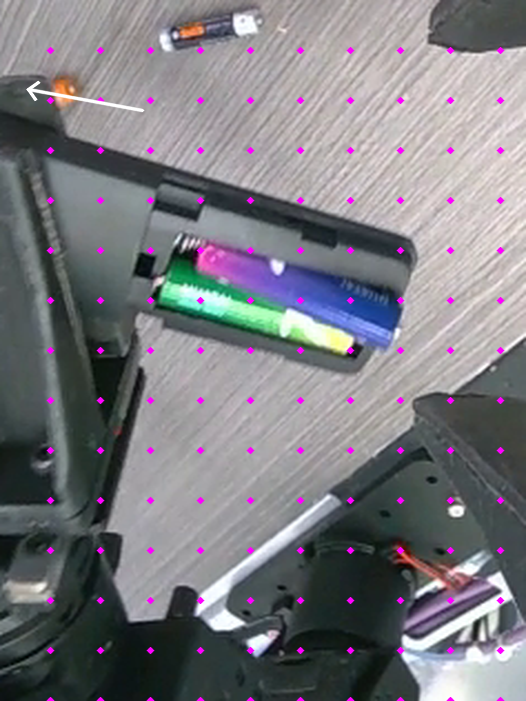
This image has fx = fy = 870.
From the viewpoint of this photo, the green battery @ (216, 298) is 18.5 centimeters away.
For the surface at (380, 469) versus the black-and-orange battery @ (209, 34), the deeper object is the surface at (380, 469).
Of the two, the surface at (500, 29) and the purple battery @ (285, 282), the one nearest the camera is the surface at (500, 29).
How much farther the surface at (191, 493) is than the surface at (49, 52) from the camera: 16.5 centimeters.
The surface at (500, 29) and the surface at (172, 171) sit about 7.2 centimeters from each other.
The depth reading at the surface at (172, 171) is 17.2 centimeters.
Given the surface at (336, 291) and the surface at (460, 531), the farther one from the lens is the surface at (460, 531).
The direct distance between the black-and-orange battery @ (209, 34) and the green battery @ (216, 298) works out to 18.5 centimeters.
